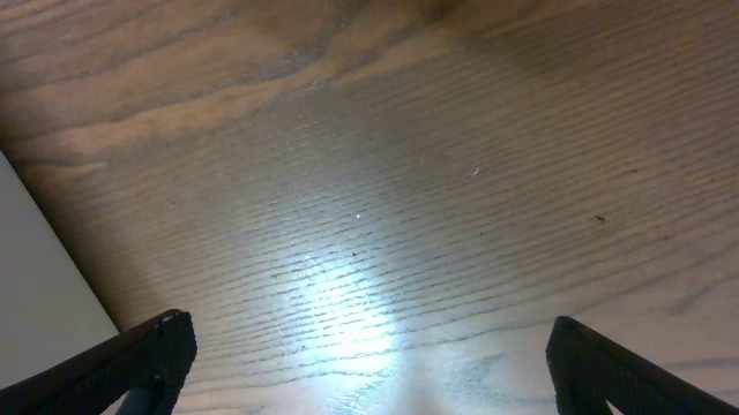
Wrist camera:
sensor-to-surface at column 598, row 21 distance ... 17.7 centimeters.
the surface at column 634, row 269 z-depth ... 21.0 centimeters.
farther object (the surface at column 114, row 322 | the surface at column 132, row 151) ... The surface at column 114, row 322.
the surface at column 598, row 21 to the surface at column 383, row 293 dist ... 17.9 centimeters.
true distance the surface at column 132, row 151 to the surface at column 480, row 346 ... 23.5 centimeters.
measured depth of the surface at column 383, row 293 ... 22.4 centimeters.
